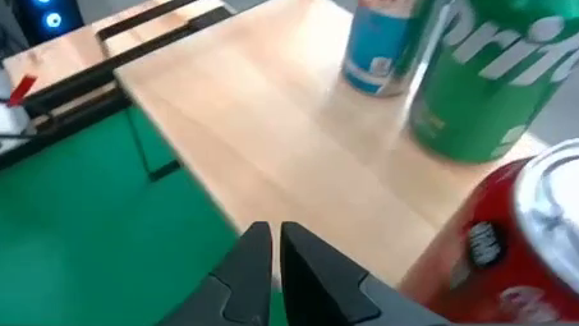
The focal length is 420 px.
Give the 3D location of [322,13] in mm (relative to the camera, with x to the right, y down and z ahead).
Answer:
(27, -128, 362)

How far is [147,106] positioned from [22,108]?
0.25 meters

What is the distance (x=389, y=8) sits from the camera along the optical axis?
25.0cm

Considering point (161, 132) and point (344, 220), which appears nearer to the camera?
point (344, 220)

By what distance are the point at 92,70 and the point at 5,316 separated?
0.30 meters

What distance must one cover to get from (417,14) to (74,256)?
1.135ft

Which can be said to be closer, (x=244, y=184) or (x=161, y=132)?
(x=244, y=184)

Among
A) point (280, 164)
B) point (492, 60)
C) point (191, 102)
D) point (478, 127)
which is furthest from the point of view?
point (191, 102)

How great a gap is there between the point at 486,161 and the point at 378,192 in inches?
2.62

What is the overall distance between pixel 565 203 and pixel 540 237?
0.039 ft

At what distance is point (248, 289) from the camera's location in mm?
68

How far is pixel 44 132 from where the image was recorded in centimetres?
43.5

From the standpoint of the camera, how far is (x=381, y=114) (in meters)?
0.29

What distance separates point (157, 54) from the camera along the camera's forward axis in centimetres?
32.3

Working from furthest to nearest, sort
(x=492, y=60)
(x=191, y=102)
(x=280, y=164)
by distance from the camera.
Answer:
(x=191, y=102), (x=280, y=164), (x=492, y=60)

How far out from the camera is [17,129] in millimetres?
422

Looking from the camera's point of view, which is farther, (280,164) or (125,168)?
(125,168)

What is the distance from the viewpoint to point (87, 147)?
1.462 ft

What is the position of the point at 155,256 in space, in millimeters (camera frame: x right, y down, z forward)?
(-126, 87, 375)

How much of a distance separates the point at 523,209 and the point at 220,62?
25.6cm

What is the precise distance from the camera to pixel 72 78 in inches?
18.95

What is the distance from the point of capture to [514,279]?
0.354ft

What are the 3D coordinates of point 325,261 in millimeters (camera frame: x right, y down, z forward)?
(7, 19, 81)
